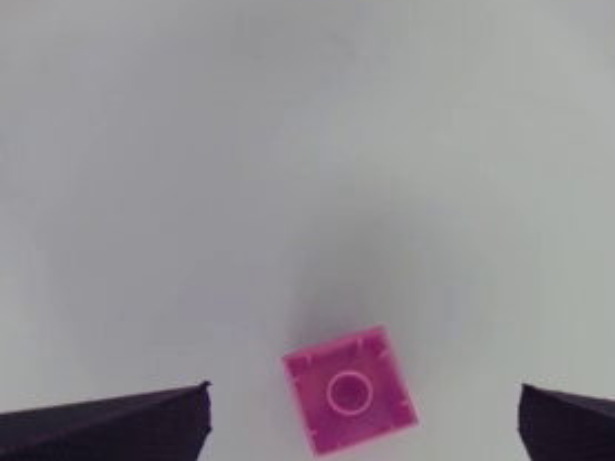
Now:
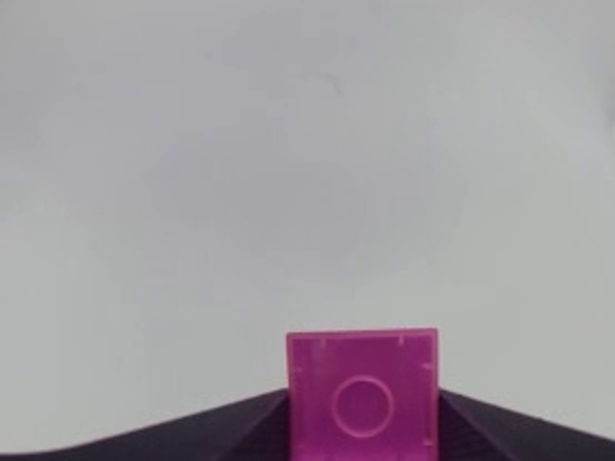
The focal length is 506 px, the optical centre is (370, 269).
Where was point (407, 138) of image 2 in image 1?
[439, 103]
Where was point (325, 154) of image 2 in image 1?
[347, 123]
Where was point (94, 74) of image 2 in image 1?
[60, 53]
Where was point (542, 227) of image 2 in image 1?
[598, 195]
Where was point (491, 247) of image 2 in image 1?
[550, 219]
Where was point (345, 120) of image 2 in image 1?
[365, 86]
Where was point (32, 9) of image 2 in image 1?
out of view
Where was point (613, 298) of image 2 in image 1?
out of view
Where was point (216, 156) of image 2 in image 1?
[215, 131]
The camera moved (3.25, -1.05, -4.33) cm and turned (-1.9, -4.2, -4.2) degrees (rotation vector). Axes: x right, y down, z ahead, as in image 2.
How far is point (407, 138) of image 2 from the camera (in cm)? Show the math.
Match in image 1: (439, 103)
Lens distortion: too large to triangulate
Depth ≈ 25.1 cm
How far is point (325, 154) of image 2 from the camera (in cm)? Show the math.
Match in image 1: (347, 123)
Lens distortion: small
Without the rotation = (347, 123) rotated by (1.9, 4.2, 4.2) degrees = (396, 105)
Parallax in x = 396 - 325 = 71 px
Pixels from centre = 396 - 370 = 26 px
Depth = (focal length × move right - pixels from centre × move ahead) / parallax = (506 × 3.25 - 26 × (-4.33)) / 71 = (1644.5 - (-112.58)) / 71 = 1757.08 / 71 = 24.7 cm
